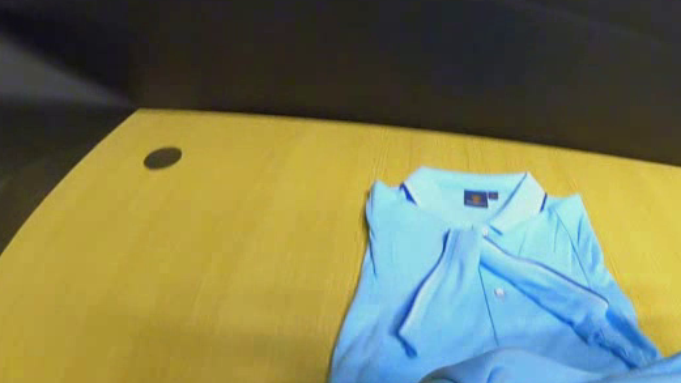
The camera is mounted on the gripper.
| distance camera to the point at (x=126, y=150) | 22.1 inches |
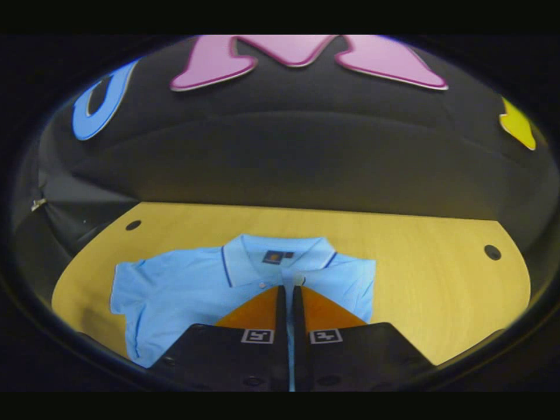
| distance camera to the collar seen at (x=276, y=253) | 11.0 inches |
